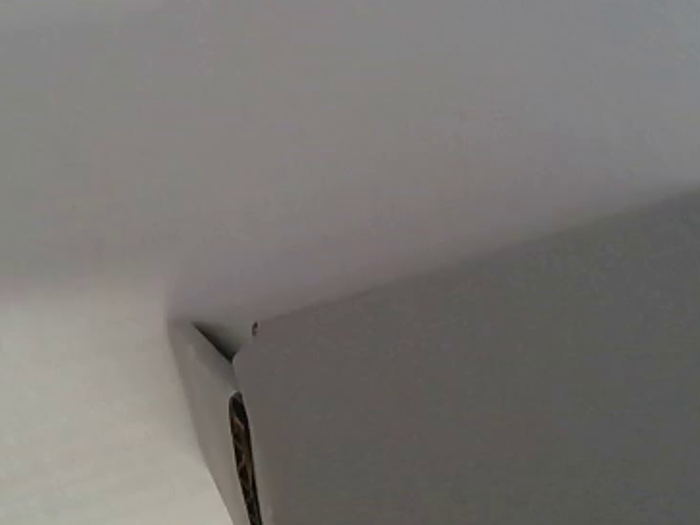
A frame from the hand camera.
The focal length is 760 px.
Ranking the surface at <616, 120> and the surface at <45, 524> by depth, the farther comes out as the surface at <616, 120>.
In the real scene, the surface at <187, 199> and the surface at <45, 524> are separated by 0.088 m, point to point.
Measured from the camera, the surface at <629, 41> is 0.223 m away.
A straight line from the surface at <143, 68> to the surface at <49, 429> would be 0.092 m long.
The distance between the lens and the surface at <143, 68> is 0.184 m.
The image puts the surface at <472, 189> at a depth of 0.209 m.
